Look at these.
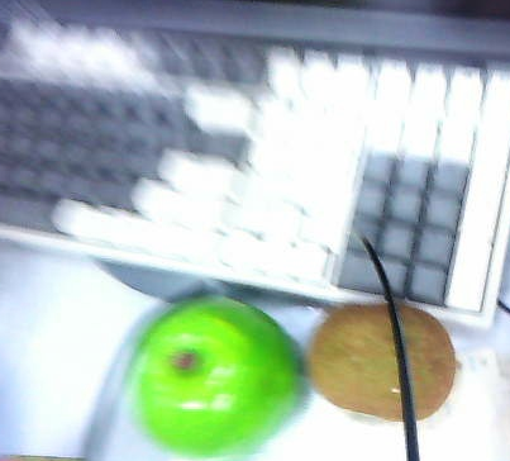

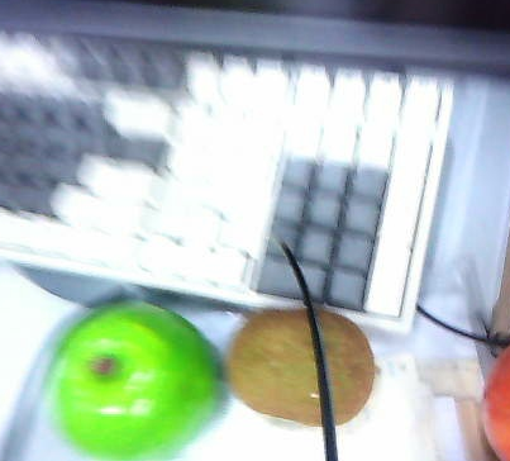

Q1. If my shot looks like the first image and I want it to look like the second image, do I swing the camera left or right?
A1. right

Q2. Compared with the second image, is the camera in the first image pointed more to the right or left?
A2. left

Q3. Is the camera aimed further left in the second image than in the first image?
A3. no

